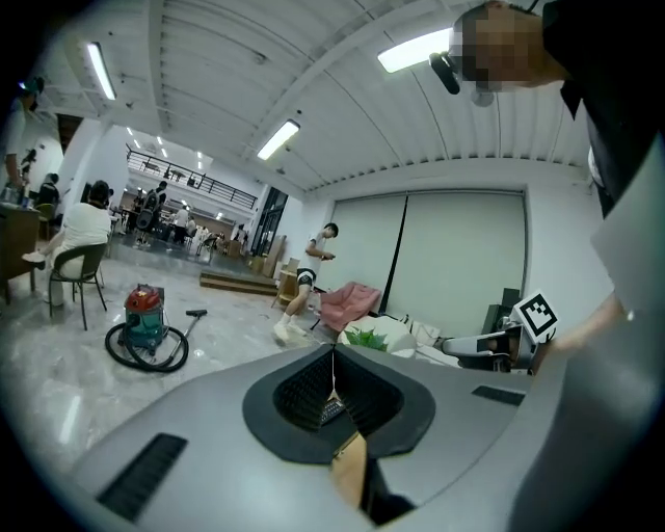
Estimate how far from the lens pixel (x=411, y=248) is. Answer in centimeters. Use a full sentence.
The distance between the lens and pixel (x=411, y=248) is 218.3cm.
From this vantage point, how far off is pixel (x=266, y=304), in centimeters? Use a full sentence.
In camera coordinates, pixel (x=266, y=304) has a depth of 272.2cm.
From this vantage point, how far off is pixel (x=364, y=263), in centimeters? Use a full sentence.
Pixel (x=364, y=263) is at a depth of 268.8cm.
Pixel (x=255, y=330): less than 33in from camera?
nope
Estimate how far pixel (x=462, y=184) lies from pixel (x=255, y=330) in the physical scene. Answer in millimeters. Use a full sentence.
The vector from pixel (x=255, y=330) to pixel (x=462, y=184) has a length of 3322mm.
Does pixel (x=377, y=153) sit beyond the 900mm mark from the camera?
yep
